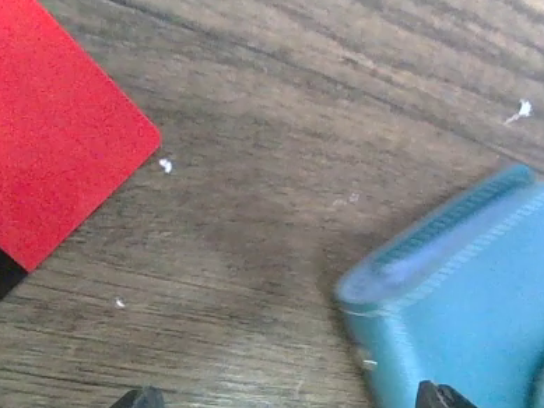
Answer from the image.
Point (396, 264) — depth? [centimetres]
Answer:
I'd estimate 12.6 centimetres.
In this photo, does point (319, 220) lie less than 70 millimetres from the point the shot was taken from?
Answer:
No
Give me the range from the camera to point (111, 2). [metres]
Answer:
Depth: 0.111 metres.
